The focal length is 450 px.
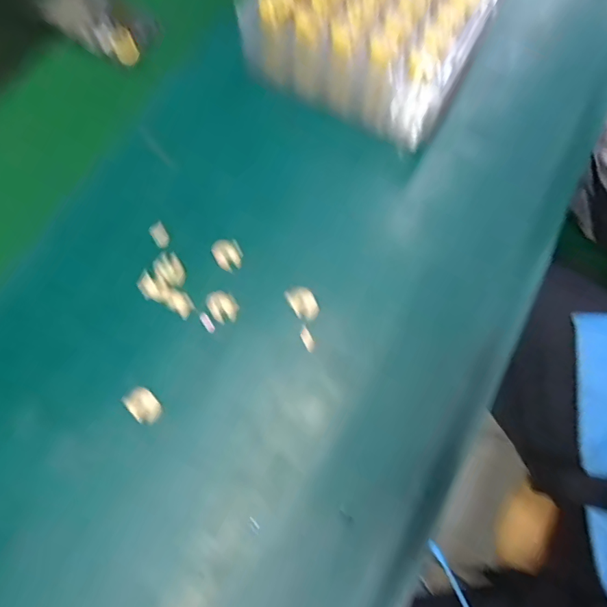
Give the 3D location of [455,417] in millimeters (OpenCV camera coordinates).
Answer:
(105, 79, 312)

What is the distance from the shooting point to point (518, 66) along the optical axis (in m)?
0.414

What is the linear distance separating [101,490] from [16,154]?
0.278 metres

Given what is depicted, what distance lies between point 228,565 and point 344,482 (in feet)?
0.289

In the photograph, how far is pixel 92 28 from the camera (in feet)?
1.436

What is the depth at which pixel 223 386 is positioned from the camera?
0.317 metres

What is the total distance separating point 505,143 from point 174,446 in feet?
1.185

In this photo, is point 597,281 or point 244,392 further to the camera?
point 597,281

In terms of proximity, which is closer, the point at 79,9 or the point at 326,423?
the point at 326,423

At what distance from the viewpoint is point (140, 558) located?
0.941ft

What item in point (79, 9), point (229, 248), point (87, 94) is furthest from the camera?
point (79, 9)

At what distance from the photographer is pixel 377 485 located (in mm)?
297

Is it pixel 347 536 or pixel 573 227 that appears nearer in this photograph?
pixel 347 536

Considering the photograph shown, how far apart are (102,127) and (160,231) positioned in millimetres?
127

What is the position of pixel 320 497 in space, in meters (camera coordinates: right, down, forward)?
(0.011, 0.126, 0.294)

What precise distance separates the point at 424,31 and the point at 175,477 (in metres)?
0.364

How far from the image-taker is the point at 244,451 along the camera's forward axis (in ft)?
0.996

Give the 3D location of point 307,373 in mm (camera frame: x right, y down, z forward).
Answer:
(3, 49, 321)

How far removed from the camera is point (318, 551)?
283 mm

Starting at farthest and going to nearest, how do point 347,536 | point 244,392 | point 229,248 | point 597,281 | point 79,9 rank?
1. point 597,281
2. point 79,9
3. point 229,248
4. point 244,392
5. point 347,536

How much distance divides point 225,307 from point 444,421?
0.574 feet

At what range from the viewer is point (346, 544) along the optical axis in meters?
0.284

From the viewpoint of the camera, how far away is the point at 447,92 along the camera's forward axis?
32.7 cm
